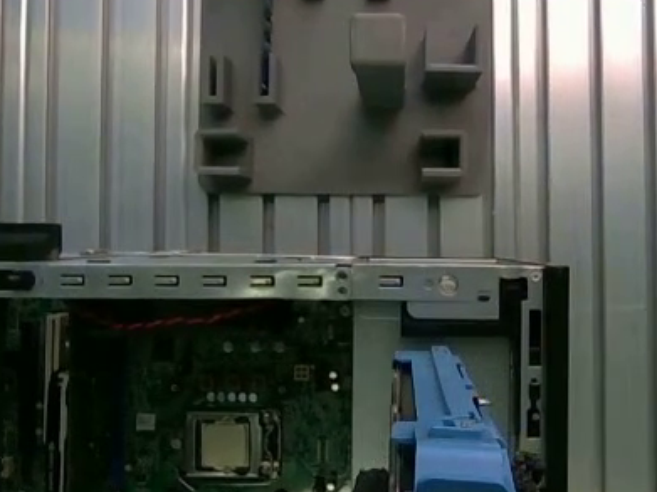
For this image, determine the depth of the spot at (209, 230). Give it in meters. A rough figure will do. It's roughly 0.49 m from the lens.
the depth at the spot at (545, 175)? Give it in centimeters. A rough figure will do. It's roughly 47 cm from the lens.
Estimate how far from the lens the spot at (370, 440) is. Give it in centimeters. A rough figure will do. It's roughly 32 cm from the lens.
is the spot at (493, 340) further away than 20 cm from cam Yes.
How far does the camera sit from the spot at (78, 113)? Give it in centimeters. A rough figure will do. About 50 cm from the camera.
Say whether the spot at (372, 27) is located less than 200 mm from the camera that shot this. No.
